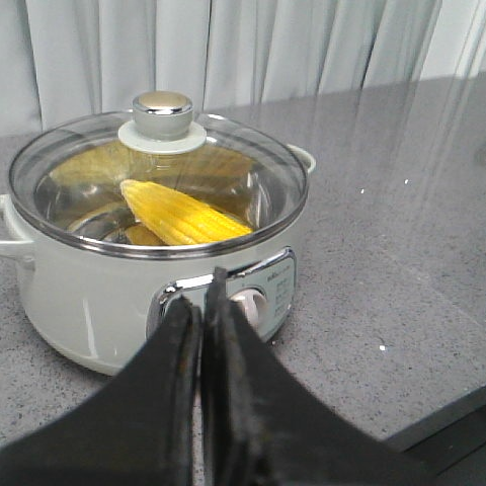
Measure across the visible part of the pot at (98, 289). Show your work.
Physical size ≈ 22.1 cm
Opposite edges: (14, 260), (306, 193)
Size in pixels = √((306 − 14)² + (260 − 193)²) = 300 px
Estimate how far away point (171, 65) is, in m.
0.841
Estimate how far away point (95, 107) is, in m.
0.823
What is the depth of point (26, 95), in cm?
75.7
